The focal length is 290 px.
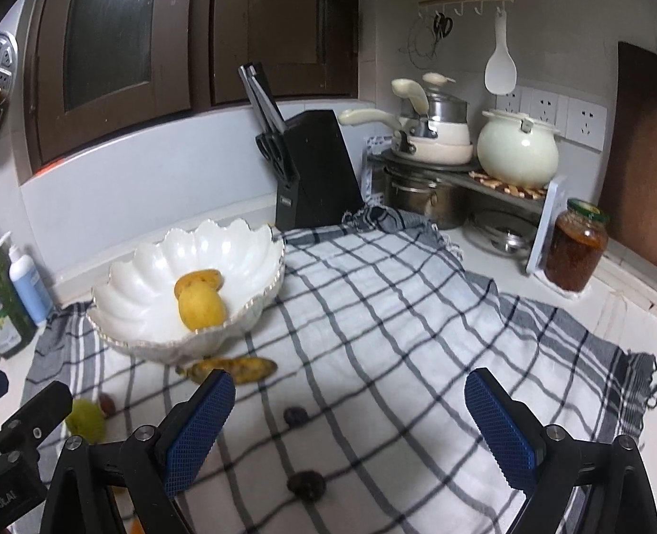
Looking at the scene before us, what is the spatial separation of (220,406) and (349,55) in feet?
2.508

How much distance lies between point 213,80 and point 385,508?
2.280 ft

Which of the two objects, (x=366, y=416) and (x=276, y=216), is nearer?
(x=366, y=416)

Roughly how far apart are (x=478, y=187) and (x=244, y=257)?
0.394 metres

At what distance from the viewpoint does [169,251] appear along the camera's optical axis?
436mm

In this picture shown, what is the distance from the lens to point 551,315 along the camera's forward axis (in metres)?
0.310

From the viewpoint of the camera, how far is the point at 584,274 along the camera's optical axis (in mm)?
343

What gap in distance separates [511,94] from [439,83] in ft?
0.550

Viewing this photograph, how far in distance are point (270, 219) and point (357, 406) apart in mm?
448

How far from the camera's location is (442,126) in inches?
18.78

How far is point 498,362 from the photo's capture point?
275mm

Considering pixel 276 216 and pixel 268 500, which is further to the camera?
pixel 276 216

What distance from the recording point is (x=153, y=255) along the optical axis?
421mm

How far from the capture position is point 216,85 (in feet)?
1.569

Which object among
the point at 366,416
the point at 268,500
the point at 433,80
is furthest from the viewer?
the point at 433,80

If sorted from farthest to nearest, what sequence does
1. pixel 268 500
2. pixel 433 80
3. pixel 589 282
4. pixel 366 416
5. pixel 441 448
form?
pixel 433 80, pixel 589 282, pixel 366 416, pixel 441 448, pixel 268 500

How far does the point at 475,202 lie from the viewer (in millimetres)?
555

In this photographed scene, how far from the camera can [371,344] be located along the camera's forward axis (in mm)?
316

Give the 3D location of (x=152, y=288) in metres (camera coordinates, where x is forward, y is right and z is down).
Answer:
(0.404, -0.279, 0.029)

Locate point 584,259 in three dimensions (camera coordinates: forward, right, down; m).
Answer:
(0.332, 0.400, -0.021)

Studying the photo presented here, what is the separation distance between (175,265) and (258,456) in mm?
338

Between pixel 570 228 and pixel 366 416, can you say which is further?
pixel 570 228

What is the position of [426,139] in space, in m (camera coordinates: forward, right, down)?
(0.494, 0.179, -0.243)
